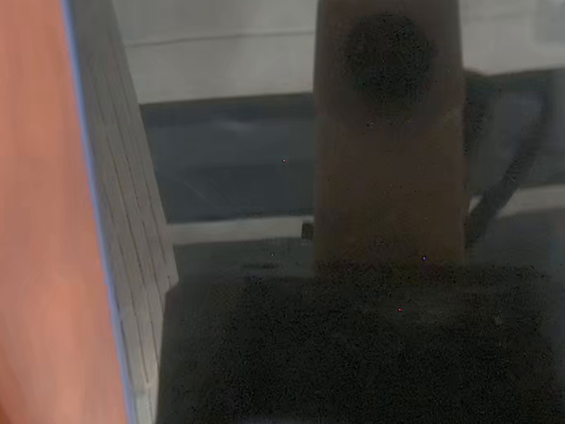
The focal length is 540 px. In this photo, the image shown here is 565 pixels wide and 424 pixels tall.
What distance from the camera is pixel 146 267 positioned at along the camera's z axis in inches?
3.08

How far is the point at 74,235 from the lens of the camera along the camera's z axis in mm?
92

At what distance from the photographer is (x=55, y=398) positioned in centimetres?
10.0

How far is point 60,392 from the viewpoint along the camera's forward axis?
99 mm

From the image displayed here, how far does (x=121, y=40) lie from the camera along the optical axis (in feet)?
0.242

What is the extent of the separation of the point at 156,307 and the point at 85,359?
0.026 m

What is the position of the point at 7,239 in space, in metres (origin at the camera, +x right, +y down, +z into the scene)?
(-0.042, 0.004, 0.095)

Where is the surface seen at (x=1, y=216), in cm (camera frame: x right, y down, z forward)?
(-4.2, 0.1, 9.4)

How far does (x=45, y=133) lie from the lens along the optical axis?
0.294 feet

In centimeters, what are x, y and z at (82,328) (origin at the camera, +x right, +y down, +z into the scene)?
(-3.1, 1.8, 9.5)

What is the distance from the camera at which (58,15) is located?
3.37 inches

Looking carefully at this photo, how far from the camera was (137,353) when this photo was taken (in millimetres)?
81

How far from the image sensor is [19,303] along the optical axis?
9.7 centimetres
